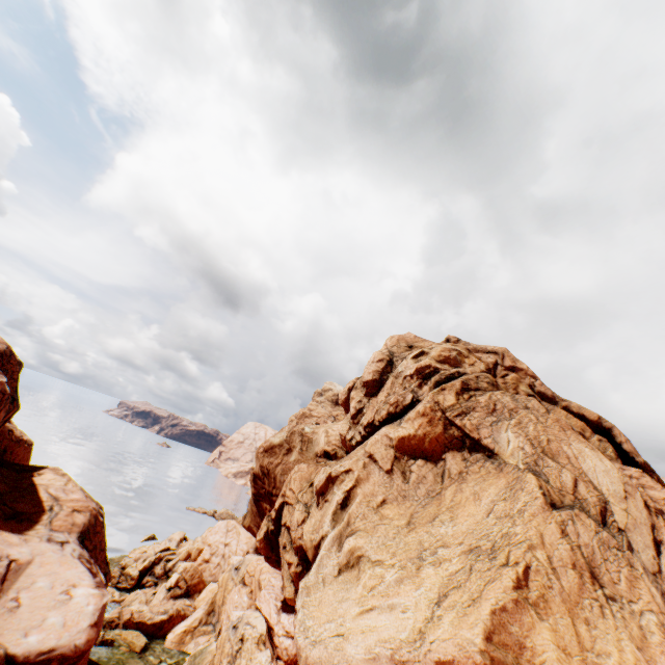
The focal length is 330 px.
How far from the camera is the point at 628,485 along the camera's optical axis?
69.7ft

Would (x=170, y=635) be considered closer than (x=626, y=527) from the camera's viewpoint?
No

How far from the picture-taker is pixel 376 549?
17.1 metres

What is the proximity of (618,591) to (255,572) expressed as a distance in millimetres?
29428

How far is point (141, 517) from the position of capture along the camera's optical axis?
2734 inches

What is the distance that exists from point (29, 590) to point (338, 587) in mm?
15691

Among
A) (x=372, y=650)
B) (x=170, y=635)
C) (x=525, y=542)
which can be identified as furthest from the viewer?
(x=170, y=635)

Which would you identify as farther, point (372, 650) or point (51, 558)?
point (51, 558)

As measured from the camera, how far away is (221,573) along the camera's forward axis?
4459cm

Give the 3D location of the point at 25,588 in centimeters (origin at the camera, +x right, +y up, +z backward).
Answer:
(-1557, -1299, -1686)

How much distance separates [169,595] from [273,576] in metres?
19.5

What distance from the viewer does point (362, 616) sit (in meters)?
14.4

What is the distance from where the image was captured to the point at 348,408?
114ft

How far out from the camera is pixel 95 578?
19297 millimetres

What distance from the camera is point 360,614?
14539mm

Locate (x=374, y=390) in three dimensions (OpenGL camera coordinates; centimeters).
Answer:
(344, -472, -2719)

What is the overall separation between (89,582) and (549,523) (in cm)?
2518

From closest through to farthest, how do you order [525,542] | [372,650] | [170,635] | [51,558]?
[372,650] < [525,542] < [51,558] < [170,635]

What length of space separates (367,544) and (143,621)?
34.5 m

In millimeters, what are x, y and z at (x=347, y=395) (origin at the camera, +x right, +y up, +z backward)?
(1572, -6558, -34688)

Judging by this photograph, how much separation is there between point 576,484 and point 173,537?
54383mm

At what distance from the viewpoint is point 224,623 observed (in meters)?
30.8
